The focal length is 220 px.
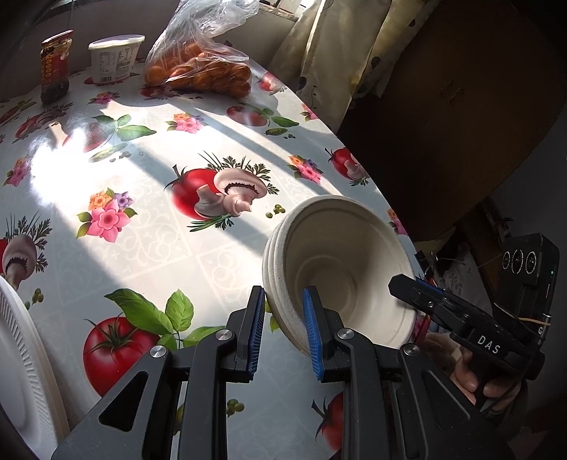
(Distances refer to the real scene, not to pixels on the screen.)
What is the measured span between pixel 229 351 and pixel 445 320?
0.466 feet

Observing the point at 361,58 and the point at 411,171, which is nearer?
the point at 361,58

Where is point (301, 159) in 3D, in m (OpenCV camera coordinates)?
(0.028, -0.113, 0.299)

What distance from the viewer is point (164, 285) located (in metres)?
0.141

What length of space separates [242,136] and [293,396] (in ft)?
0.988

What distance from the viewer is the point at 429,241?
0.830m

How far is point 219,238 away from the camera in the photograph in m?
0.181

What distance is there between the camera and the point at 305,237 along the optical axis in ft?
0.549

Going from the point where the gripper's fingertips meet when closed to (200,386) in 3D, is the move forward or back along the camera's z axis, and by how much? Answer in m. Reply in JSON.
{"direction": "back", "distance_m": 0.078}

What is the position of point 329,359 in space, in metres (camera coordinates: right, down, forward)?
(0.017, 0.045, 0.070)

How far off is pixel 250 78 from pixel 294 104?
0.100 metres

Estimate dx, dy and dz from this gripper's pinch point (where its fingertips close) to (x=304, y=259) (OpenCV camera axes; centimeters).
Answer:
(1.8, -1.8, 4.3)

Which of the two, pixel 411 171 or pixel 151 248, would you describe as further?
pixel 411 171

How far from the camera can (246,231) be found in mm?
196

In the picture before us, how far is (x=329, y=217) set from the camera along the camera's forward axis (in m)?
0.171

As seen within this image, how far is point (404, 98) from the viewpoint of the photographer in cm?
69.1

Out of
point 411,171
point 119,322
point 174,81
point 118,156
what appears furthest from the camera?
point 411,171

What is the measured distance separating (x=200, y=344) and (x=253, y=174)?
20.2 cm

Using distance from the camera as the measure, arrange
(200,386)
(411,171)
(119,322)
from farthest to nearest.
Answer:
(411,171) → (119,322) → (200,386)

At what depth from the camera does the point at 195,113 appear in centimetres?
26.1

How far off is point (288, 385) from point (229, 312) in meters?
0.074

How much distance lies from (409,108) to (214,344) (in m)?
1.038

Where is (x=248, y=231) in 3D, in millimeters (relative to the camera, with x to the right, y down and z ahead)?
(-31, -6, 197)

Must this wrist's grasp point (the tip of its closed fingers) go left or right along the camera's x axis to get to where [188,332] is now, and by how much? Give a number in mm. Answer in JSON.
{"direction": "left", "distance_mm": 65}

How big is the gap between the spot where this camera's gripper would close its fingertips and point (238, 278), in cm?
5.3

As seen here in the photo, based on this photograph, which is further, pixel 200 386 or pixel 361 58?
pixel 361 58

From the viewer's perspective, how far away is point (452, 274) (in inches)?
34.55
